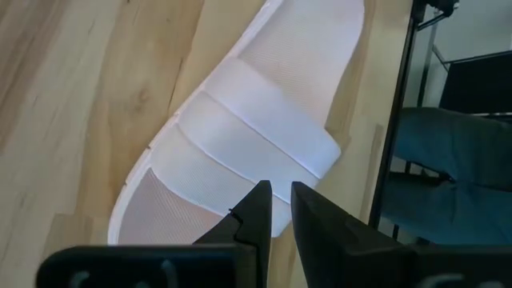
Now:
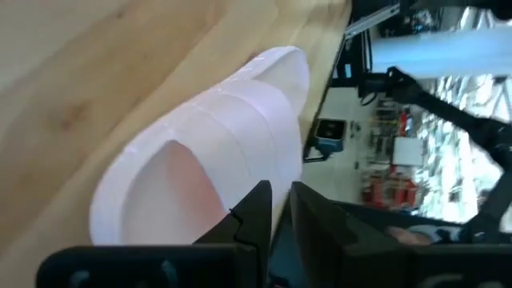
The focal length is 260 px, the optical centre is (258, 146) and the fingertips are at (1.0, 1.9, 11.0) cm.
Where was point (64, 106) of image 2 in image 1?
[131, 93]
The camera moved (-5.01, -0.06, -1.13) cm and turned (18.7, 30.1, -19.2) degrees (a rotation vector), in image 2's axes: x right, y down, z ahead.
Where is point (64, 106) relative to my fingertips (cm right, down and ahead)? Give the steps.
Match in image 1: (131, 93)
Lens distortion: small
Corrected for the turn = (131, 93) rotated by (-18.7, -30.1, 19.2) degrees = (-79, 86)
Parallax in x = -79 − 64 = -143 px
Pixels from centre = -79 − 258 = -337 px
Depth = (focal length × move right − pixels from centre × move ahead) / parallax = (260 × (-5.01) − (-337) × (-1.13)) / (-143) = (-1302.6 − 380.81) / (-143) = -1683.41 / (-143) = 11.8 cm
Right of the camera = (x − centre x) × depth / focal length = (64 − 258) × 11.8 / 260 = -8.8 cm
Down from the camera = (y − centre y) × depth / focal length = (106 − 146) × 11.8 / 260 = -1.8 cm
Offset = (right, down, depth) − fingertips = (-8.8, -1.8, 11.8) − (1.0, 1.9, 11.0) = (-9.8, -3.7, 0.8) cm
Between the fingers? no
